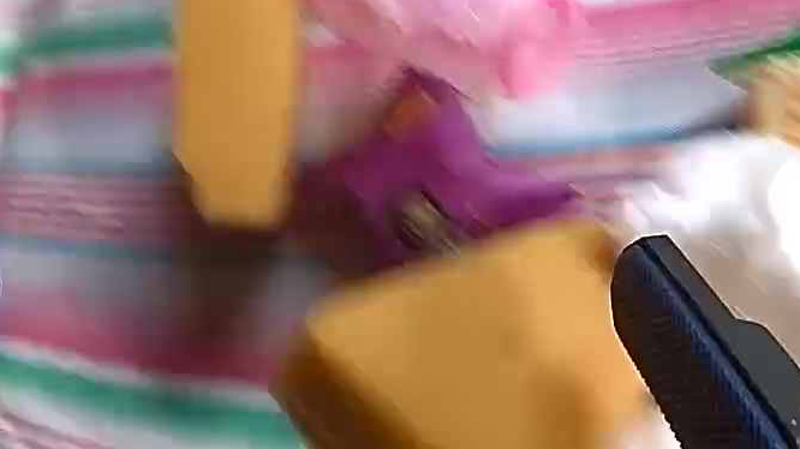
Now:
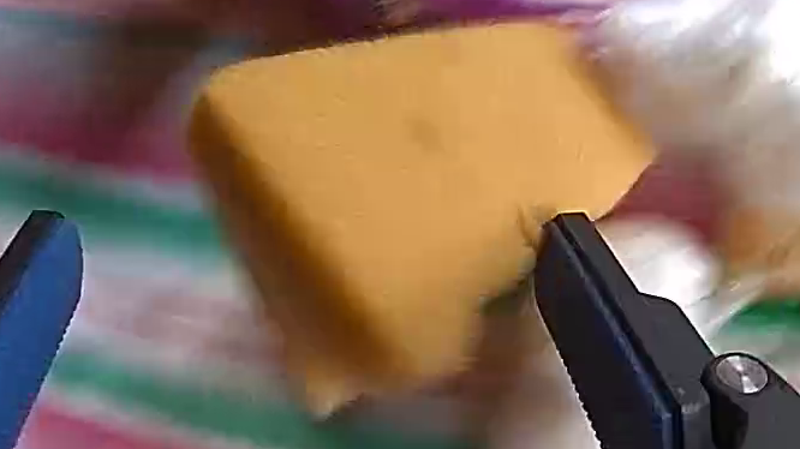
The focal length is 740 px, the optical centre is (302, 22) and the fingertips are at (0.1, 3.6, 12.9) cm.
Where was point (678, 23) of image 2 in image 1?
[692, 203]
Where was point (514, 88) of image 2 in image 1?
[558, 289]
